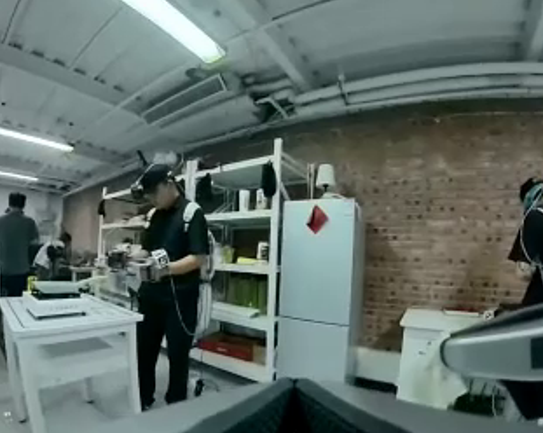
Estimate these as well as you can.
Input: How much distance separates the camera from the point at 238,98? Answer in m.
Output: I'd say 2.411 m.
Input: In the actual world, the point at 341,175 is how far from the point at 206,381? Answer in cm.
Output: About 215.0 cm, straight-line.
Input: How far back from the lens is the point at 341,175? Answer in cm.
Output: I'd estimate 234.3 cm.
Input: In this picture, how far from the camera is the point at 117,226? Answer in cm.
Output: About 308.7 cm.
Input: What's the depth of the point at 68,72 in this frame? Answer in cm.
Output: It's 218.8 cm away.
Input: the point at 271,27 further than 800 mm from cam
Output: yes
